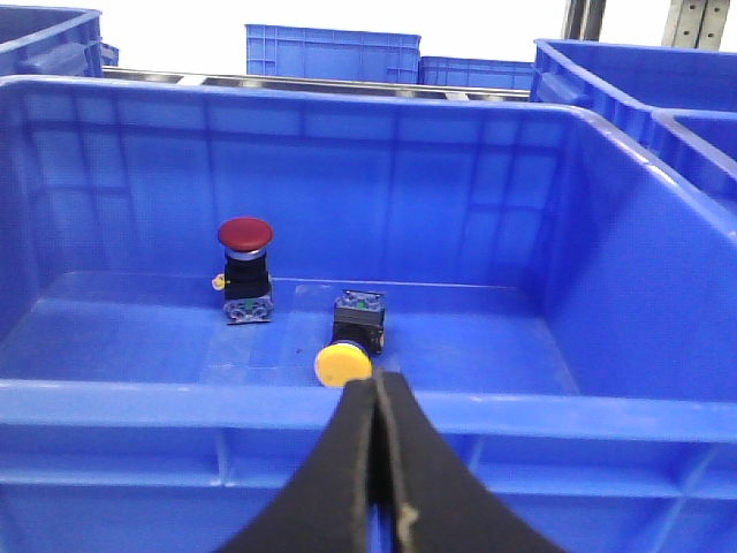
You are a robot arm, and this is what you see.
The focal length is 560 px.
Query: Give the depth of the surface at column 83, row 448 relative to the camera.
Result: Approx. 151 millimetres
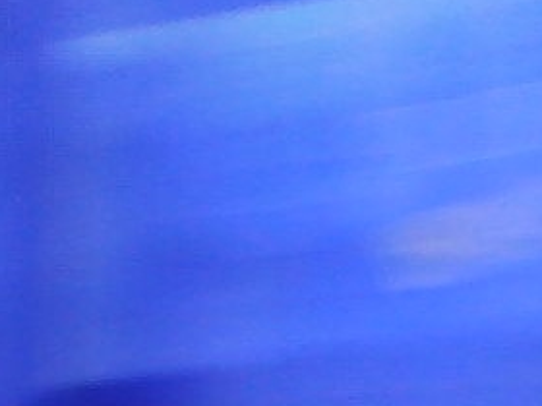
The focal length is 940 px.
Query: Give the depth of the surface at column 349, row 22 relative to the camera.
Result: Approx. 418 millimetres
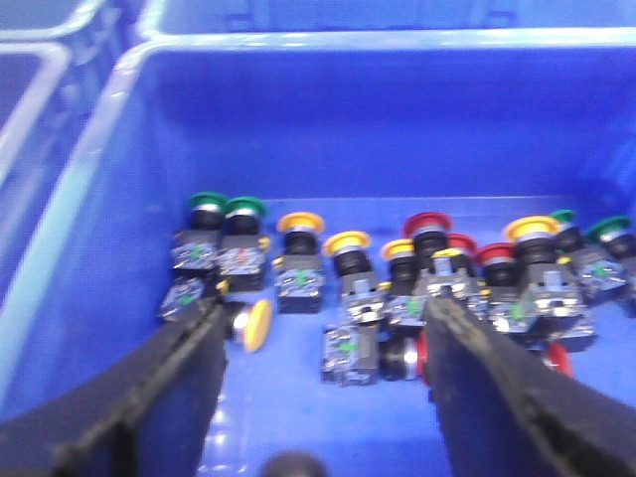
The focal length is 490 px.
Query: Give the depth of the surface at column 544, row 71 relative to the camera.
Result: Approx. 364 millimetres
